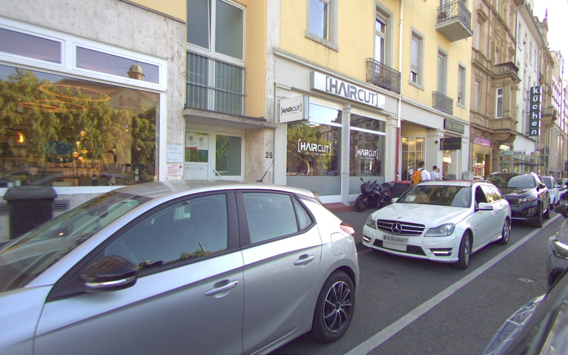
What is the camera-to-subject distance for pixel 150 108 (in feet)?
23.0

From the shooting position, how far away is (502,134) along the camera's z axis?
20829mm

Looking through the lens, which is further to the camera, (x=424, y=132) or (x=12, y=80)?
(x=424, y=132)

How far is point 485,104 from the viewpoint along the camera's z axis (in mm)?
19830

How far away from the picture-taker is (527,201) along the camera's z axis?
874 cm

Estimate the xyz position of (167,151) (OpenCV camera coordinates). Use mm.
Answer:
(-2328, -443, 6049)

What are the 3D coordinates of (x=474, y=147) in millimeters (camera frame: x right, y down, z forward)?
(12231, -1612, 18499)

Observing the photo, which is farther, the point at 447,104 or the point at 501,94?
the point at 501,94

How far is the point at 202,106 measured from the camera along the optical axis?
7413mm

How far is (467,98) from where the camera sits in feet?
58.0

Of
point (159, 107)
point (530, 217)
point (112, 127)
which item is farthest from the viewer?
point (112, 127)

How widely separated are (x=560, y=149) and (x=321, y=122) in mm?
54732

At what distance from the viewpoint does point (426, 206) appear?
5490 mm

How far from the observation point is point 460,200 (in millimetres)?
6449

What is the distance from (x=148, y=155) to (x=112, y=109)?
4.18m

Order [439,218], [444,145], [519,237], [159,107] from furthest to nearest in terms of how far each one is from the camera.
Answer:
[444,145] > [519,237] > [159,107] > [439,218]

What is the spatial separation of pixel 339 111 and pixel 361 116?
2.72 meters

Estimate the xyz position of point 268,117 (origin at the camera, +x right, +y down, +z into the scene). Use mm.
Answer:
(-299, -1454, 7750)

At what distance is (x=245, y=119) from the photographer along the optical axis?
7.04 m

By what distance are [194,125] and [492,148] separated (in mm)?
21946

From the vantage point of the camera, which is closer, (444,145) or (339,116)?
(339,116)

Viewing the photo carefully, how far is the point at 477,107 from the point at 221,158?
61.5 ft

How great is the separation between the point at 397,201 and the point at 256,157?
145 inches
